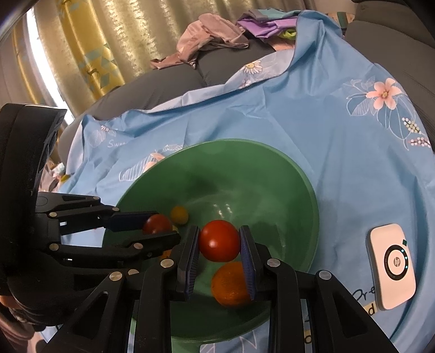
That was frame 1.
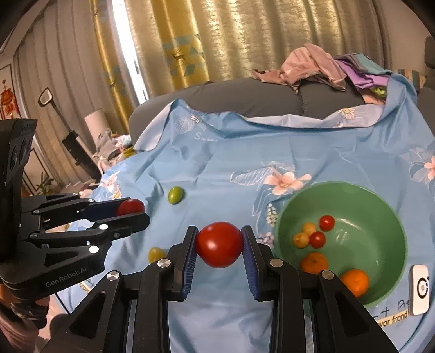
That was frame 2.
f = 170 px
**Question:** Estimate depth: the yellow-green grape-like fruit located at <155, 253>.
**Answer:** 26.2 cm

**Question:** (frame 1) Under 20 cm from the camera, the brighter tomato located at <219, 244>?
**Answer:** yes

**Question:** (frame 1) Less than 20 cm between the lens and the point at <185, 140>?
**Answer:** no

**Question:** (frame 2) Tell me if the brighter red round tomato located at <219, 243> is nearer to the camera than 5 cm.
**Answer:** no

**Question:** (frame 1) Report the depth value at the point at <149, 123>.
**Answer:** 54.8 cm

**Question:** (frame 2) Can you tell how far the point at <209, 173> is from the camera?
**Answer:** 42.8 cm

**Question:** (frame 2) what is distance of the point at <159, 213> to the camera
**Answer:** 38.3 cm

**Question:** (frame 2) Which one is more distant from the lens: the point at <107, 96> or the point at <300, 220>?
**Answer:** the point at <107, 96>

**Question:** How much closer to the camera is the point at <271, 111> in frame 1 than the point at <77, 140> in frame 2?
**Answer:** 66.5 cm

